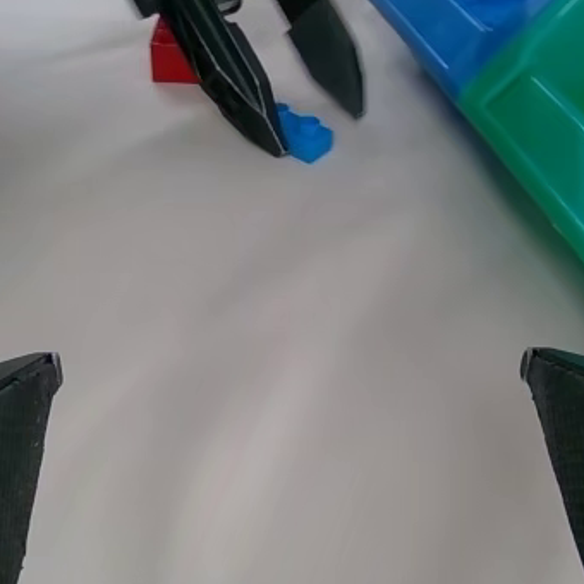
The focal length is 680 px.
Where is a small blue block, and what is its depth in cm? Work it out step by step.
Location: (310, 138)
Edges: (292, 155), (309, 115)
Size in the image = sqrt((309 - 292)^2 + (155 - 115)^2) = 43 px
Real size: about 1.7 cm
Distance from the camera = focal length * real size / size in the image = 680 * 1.7 / 43 = 26.9 cm
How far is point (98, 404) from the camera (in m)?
0.19
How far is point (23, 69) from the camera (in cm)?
31.5
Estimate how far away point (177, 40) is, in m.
0.28
